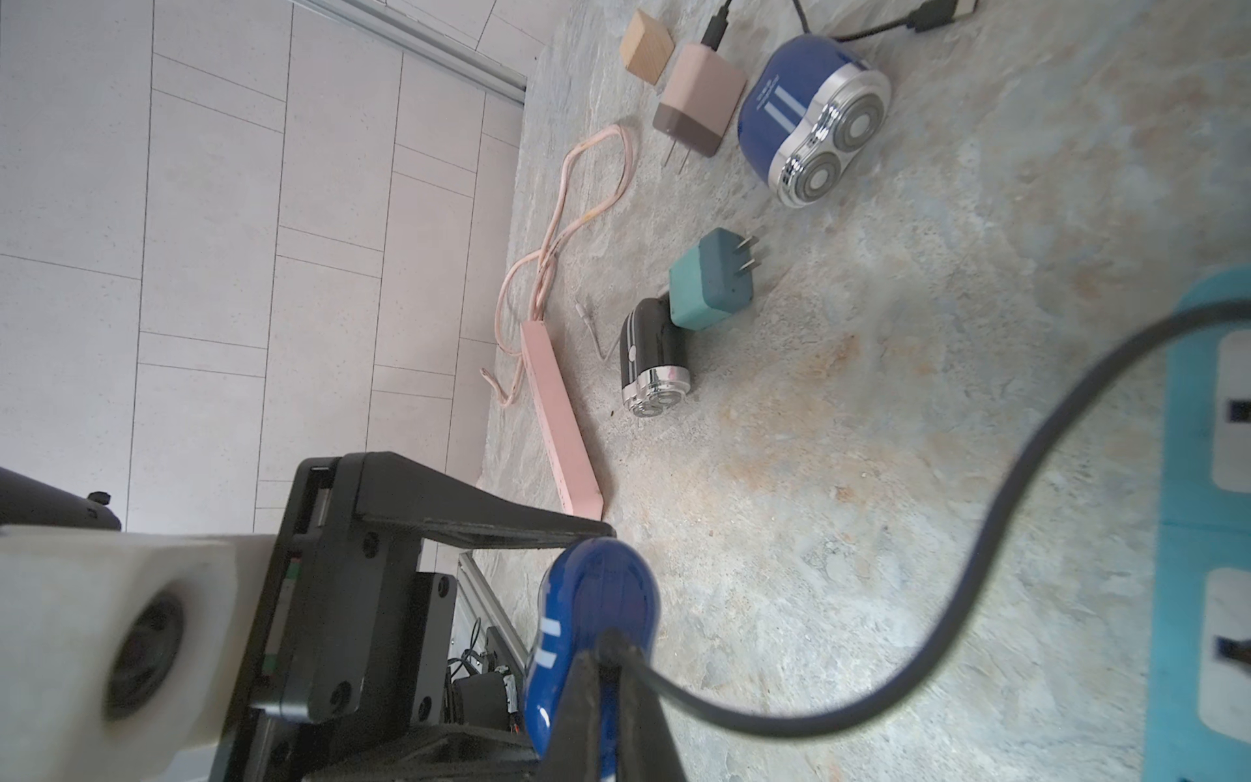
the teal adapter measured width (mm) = 50
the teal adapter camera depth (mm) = 251
